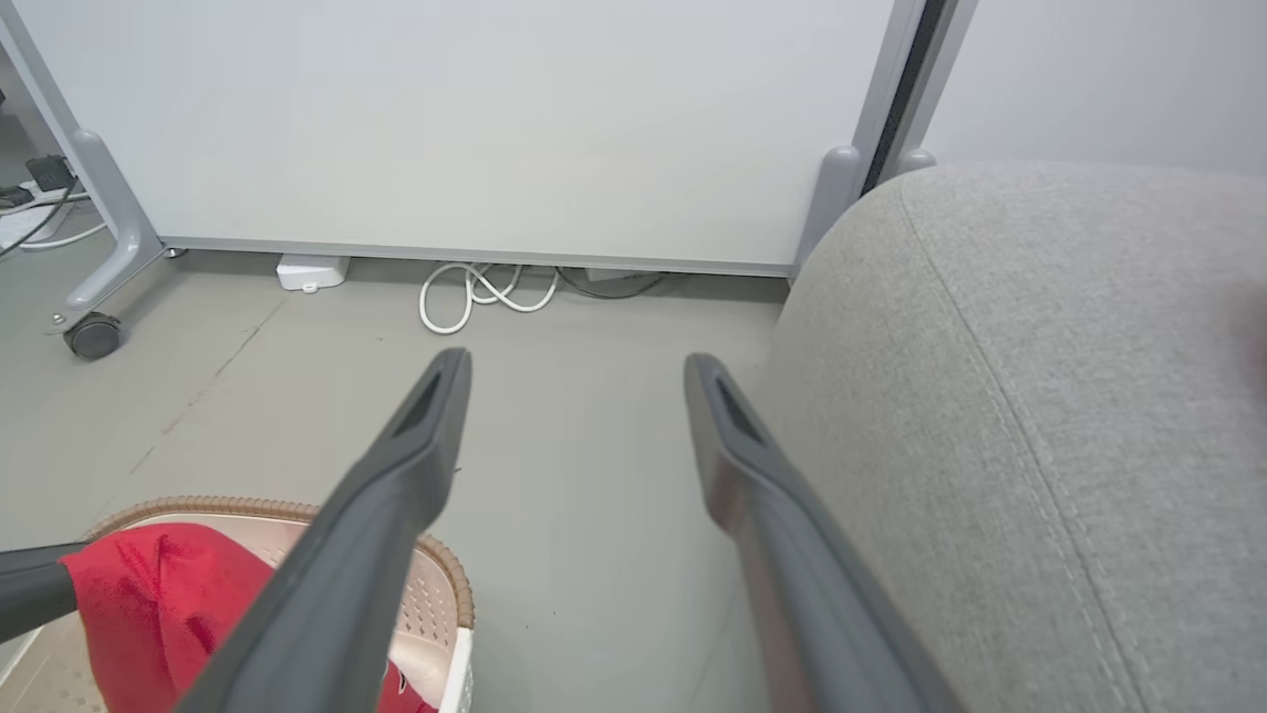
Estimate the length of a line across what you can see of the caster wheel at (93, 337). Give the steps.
Physical size ≈ 6.4 cm
Edge pixels: (74, 353), (116, 320)
Size in the image = sqrt((116 - 74)^2 + (353 - 320)^2) = 53 px
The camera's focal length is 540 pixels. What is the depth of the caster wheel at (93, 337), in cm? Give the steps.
Depth = focal length * physical size / size in the image = 540 * 6.4 / 53 = 65.2 cm
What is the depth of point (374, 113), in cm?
61.9
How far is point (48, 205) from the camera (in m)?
0.97
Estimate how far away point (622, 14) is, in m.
0.52
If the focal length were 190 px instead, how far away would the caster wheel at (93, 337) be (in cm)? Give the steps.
Depth = focal length * physical size / size in the image = 190 * 6.4 / 53 = 22.9 cm
